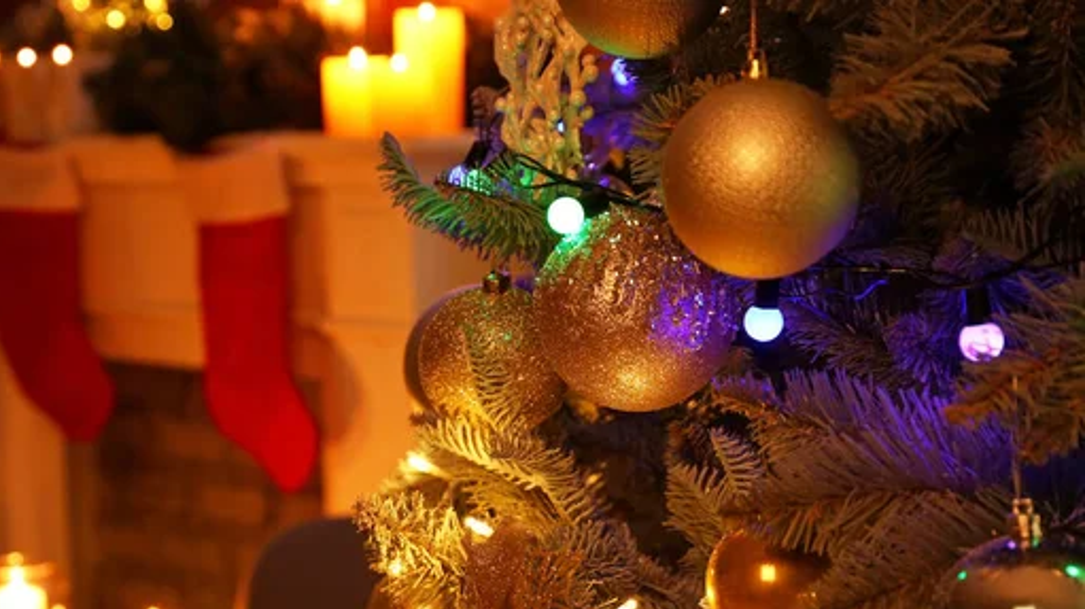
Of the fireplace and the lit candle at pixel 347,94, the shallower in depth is the lit candle.
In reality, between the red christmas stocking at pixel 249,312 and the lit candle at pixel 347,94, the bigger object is the red christmas stocking.
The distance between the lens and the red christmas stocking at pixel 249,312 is 3.4 m.
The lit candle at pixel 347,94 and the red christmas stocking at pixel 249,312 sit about 0.3 m from each other.
